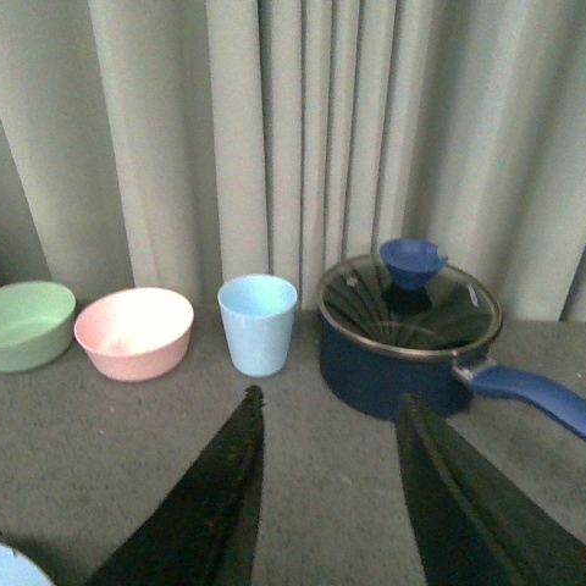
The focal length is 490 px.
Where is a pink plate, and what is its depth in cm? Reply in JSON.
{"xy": [131, 332], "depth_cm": 53.8}
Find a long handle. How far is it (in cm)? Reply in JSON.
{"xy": [497, 381], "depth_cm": 36.3}
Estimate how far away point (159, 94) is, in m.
0.464
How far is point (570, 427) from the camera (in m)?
0.315
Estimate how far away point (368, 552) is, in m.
0.328
